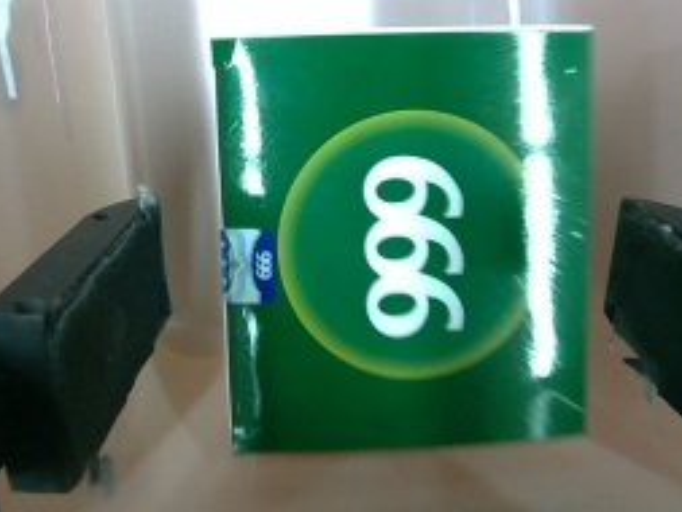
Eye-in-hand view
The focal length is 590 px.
Before I do anything, I need to know how wide the green box seen at (408,138) is. Give it in centimeters. Leave out the unit.
7.0
How far is the green box seen at (408,138) from me, looking through this camera, in centimeters? Leave out the unit.
11.8
